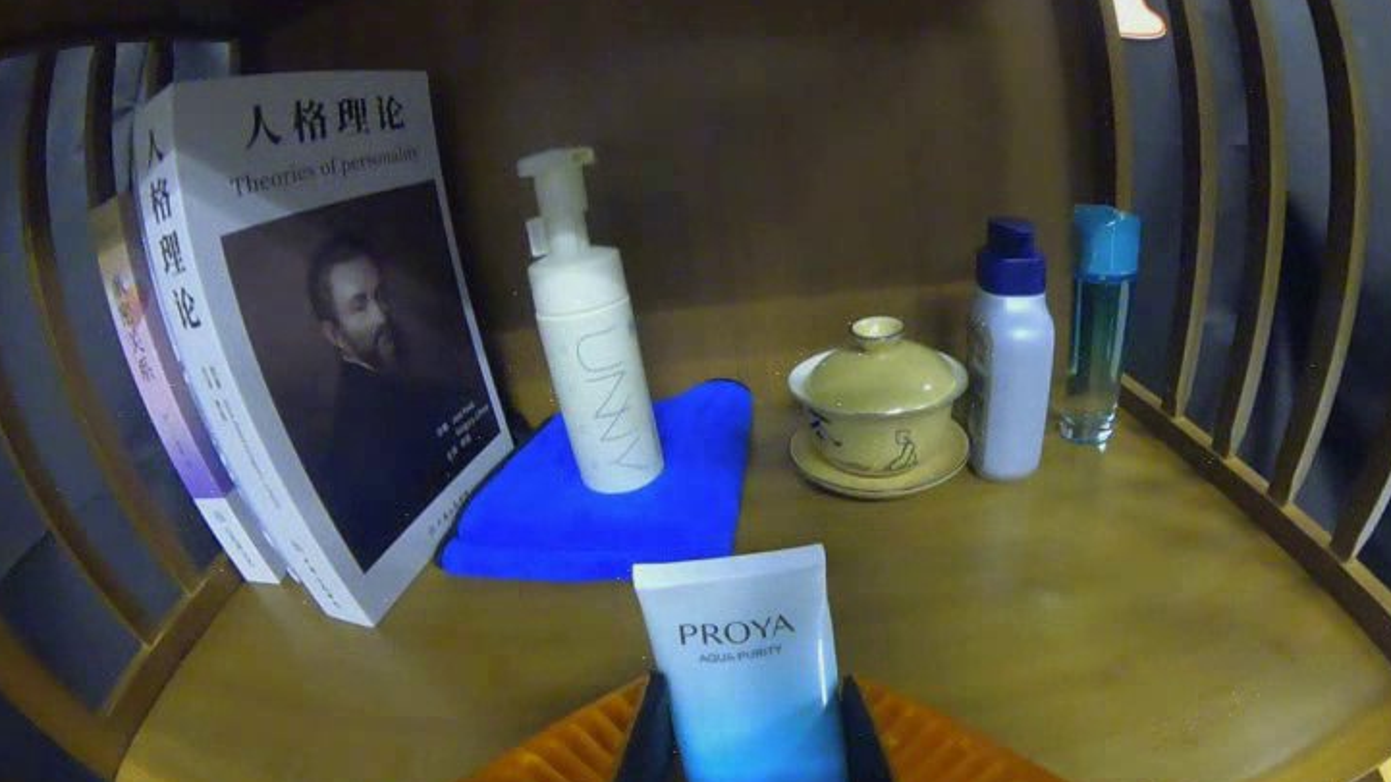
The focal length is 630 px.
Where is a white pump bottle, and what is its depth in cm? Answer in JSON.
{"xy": [593, 344], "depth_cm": 26.4}
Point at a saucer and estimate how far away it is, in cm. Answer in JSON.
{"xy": [878, 487], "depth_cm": 28.1}
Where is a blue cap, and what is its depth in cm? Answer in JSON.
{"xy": [1011, 259], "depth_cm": 24.7}
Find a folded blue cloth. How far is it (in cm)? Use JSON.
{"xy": [602, 535], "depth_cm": 26.2}
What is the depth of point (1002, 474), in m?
0.29
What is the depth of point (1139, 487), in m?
0.27
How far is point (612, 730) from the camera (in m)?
0.11
